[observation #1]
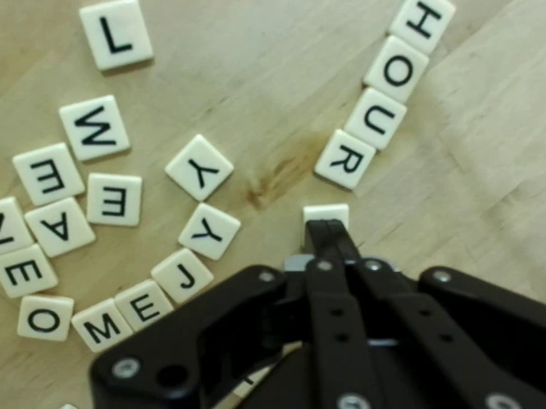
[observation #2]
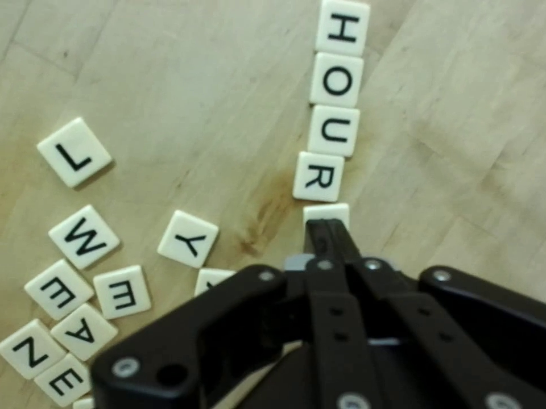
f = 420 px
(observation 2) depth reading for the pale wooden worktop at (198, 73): 151 millimeters
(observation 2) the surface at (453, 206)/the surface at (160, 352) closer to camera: the surface at (160, 352)
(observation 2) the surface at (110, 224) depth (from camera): 157 millimeters
